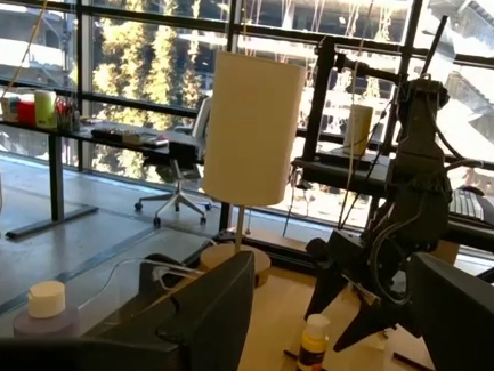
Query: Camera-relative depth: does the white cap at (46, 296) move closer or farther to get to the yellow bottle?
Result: farther
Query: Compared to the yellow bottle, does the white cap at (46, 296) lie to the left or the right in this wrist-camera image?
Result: left
